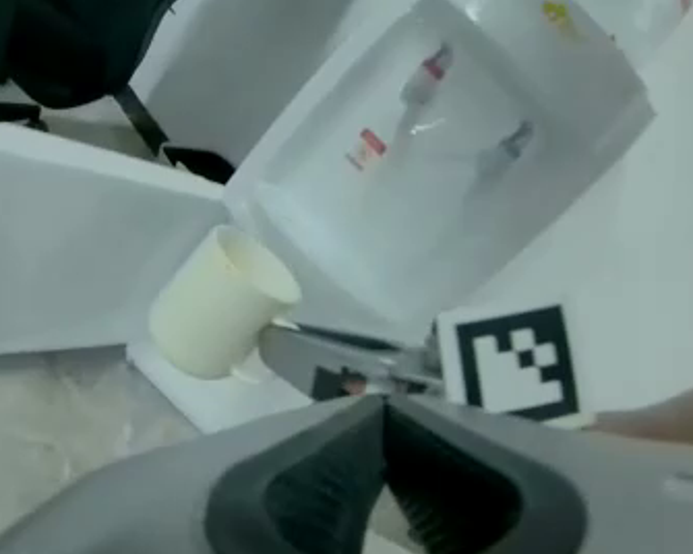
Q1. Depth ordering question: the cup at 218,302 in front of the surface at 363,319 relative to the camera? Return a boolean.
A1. True

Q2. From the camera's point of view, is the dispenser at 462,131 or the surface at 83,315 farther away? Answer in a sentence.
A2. Of the surface at 83,315 and the dispenser at 462,131, the camera is farther from the surface at 83,315.

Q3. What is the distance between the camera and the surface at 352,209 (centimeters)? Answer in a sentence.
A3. In this image, the depth of the surface at 352,209 is roughly 34.6 cm.

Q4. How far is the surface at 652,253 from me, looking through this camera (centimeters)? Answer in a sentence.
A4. The photo places the surface at 652,253 at a depth of 59.5 cm.

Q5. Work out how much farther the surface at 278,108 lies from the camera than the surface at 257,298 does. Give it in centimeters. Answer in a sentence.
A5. Subtracting the depth of the surface at 257,298 from that of the surface at 278,108 gives 58.4 cm.

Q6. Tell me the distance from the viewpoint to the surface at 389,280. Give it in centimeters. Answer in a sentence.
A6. From the lens, the surface at 389,280 is about 35.4 cm away.

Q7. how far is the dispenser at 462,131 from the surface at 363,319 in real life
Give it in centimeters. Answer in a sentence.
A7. The distance of the surface at 363,319 from the dispenser at 462,131 is about 22.7 cm.

